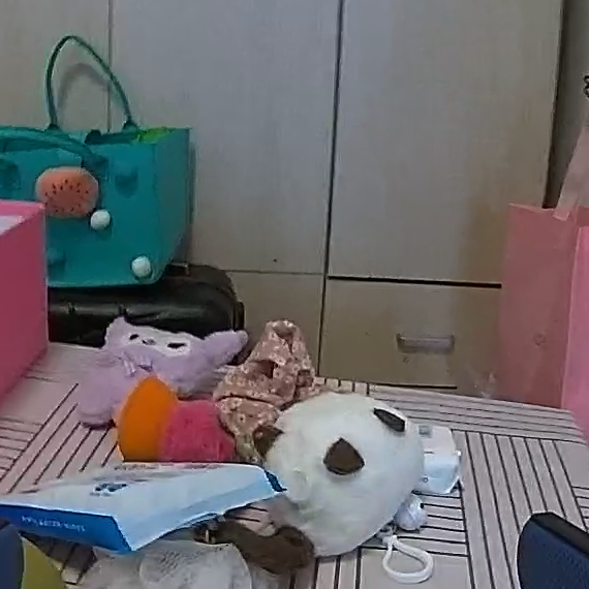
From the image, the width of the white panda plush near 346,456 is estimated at 0.079 meters.
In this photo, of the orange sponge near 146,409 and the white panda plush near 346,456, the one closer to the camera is the white panda plush.
